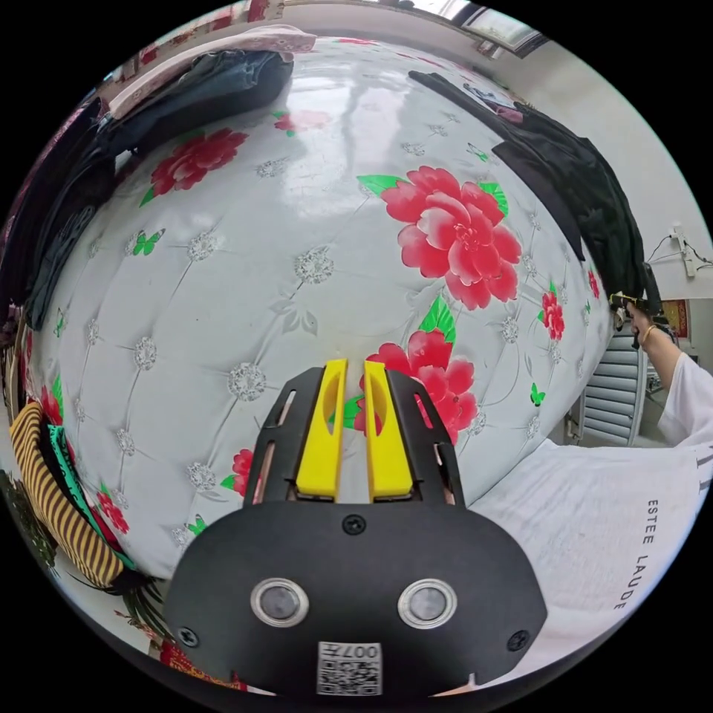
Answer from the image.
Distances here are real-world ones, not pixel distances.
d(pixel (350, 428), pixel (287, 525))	4.5 inches
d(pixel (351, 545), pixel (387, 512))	0.5 inches
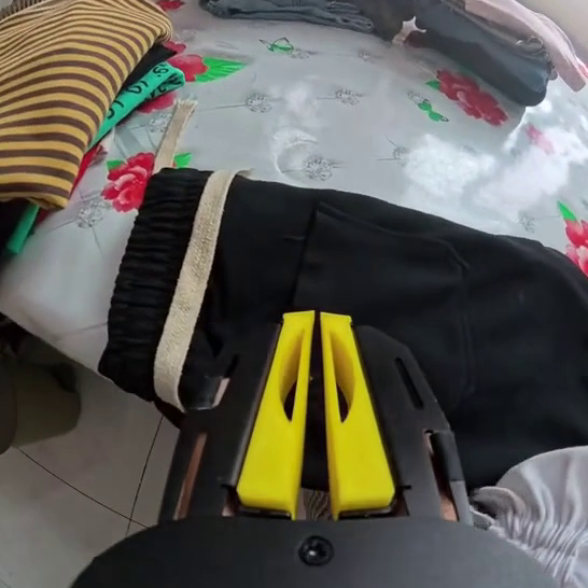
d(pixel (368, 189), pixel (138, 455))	40.1 inches
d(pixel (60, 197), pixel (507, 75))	25.9 inches
